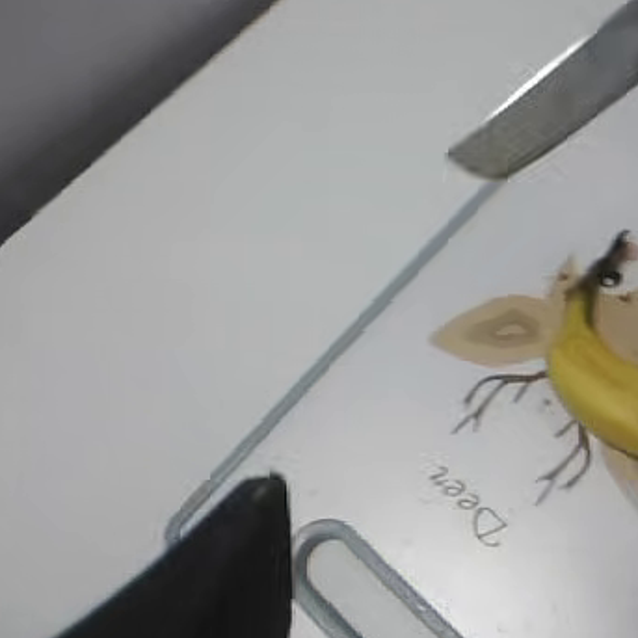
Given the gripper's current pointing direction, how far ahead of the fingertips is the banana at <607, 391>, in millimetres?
~259 millimetres
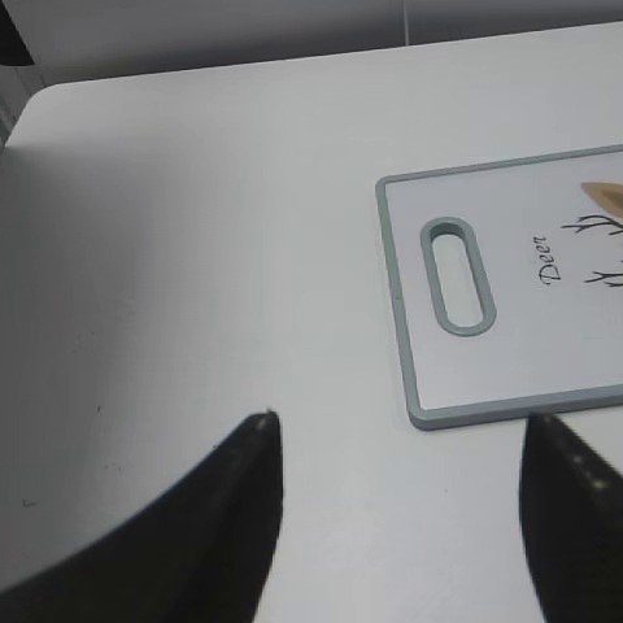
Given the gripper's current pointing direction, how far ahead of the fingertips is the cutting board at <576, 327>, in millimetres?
~279 millimetres
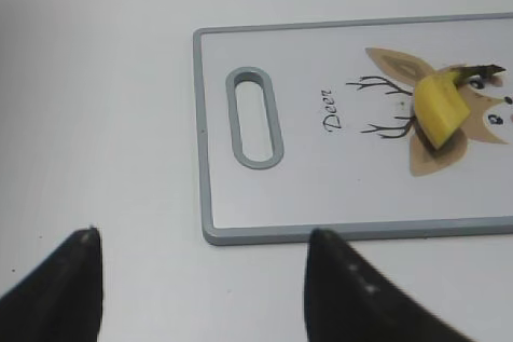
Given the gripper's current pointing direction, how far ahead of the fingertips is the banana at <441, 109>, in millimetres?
~283 millimetres
